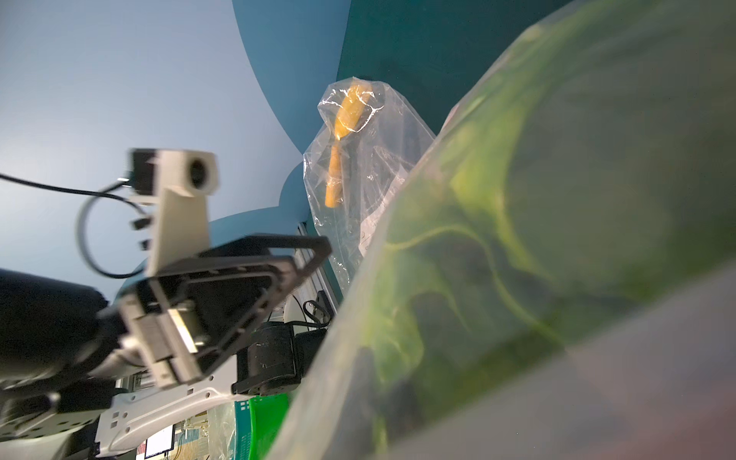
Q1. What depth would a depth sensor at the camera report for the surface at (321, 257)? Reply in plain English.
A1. The distance between the camera and the surface at (321, 257) comes out to 14.8 centimeters.

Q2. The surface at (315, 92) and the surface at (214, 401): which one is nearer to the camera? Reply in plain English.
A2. Between the surface at (214, 401) and the surface at (315, 92), the nearer to the camera turns out to be the surface at (214, 401).

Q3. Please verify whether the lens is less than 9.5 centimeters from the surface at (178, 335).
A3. No.

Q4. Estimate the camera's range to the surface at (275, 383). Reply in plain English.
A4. The depth of the surface at (275, 383) is 35.8 centimeters.

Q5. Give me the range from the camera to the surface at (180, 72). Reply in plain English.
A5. The depth of the surface at (180, 72) is 44.9 centimeters.

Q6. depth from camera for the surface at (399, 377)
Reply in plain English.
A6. The distance between the camera and the surface at (399, 377) comes out to 18.6 centimeters.

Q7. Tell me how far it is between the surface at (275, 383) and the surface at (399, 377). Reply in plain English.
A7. The surface at (275, 383) and the surface at (399, 377) are 25.3 centimeters apart.

